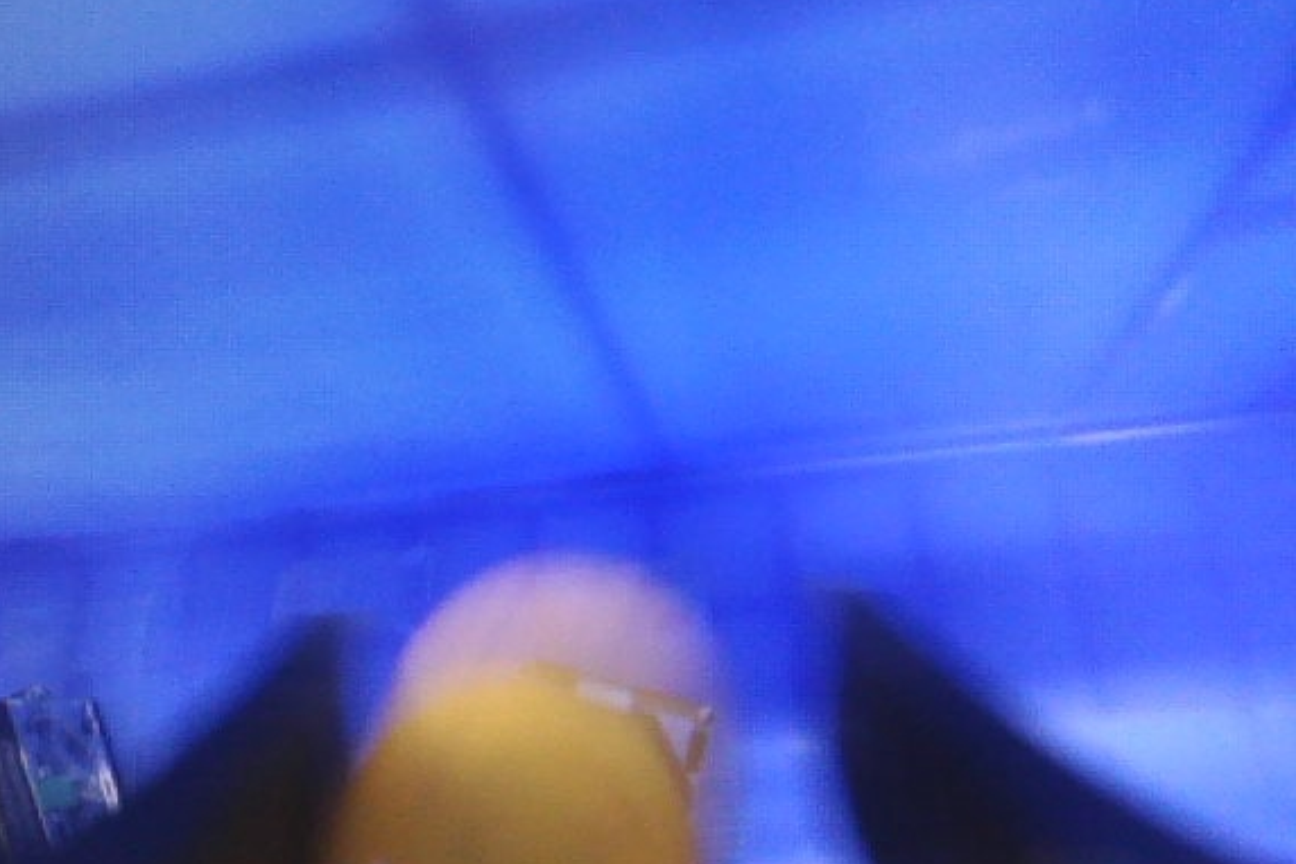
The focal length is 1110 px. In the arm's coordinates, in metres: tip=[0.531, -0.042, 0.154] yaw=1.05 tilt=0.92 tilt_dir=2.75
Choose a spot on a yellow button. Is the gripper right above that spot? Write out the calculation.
Yellow button: at (530, 801)
Spot straight below the gripper: (593, 687)
Error right in the image: about -0.006 m
Error up in the image: about -0.012 m
Image right, in the arm's axes = (cos(yaw), sin(yaw)) = (cos(1.05), sin(1.05)) = (0.498, 0.867)
Image up, in the arm's axes = (-sin(yaw), cos(yaw)) = (-0.867, 0.498)
Move = error right * image right + error up * image up = -0.006 * (0.498, 0.867) + (-0.012) * (-0.867, 0.498) = (0.007, -0.011) m
Target = tip + move = (0.531, -0.042) + (0.007, -0.011) = (0.538, -0.053) m
Length of the move = sqrt(0.007^2 + (-0.011)^2) = 0.013 m
Lined up (within 0.02 m)? 0.013 < 0.02, so yes
